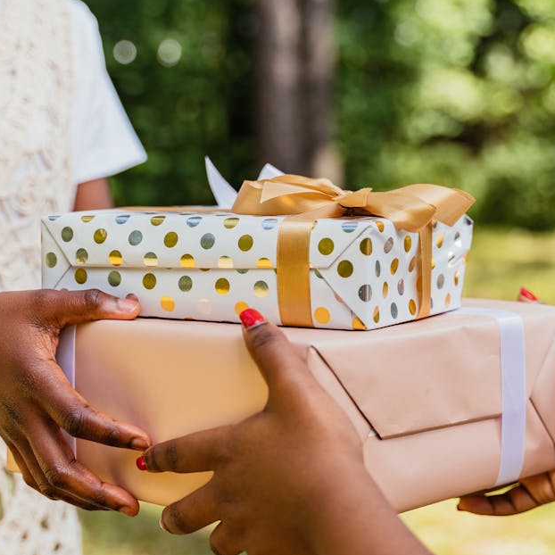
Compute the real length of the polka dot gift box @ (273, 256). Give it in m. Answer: 0.230 m
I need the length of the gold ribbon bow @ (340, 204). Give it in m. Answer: 0.129 m
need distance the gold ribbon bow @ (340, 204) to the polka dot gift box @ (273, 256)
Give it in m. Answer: 0.062 m
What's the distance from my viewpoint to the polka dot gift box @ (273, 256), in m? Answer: 0.808 m
